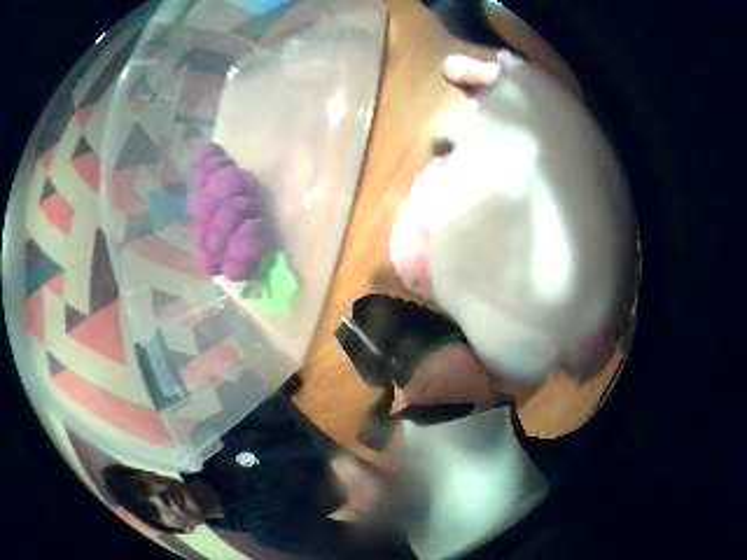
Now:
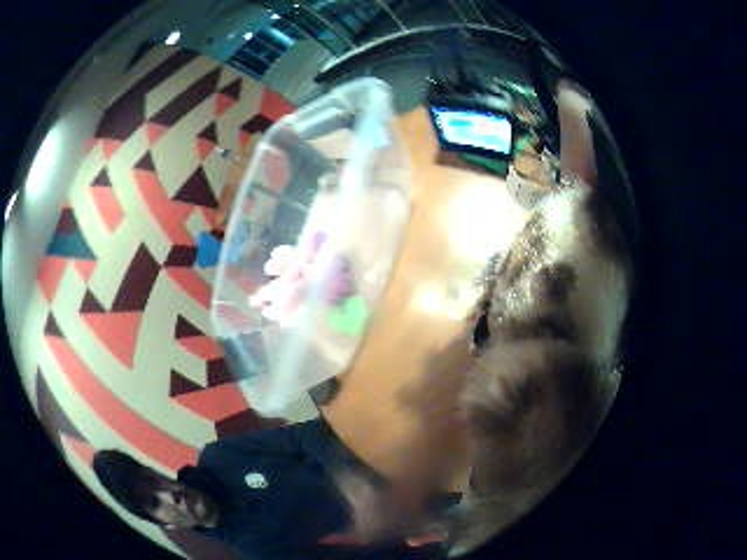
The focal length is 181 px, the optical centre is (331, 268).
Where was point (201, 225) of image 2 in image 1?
[149, 183]
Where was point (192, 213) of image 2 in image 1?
[137, 175]
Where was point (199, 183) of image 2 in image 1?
[139, 140]
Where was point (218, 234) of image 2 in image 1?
[166, 186]
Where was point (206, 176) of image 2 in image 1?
[144, 129]
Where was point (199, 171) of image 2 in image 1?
[137, 128]
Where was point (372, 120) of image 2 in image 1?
out of view
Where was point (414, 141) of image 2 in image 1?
out of view
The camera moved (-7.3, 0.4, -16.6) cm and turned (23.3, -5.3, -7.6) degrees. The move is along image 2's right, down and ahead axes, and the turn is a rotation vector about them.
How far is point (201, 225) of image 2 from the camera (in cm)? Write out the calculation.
In image 1: (149, 183)
Lens distortion: too large to triangulate
Depth ≈ 182.9 cm
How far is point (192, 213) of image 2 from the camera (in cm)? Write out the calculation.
In image 1: (137, 175)
Lens distortion: too large to triangulate
Depth ≈ 172.4 cm
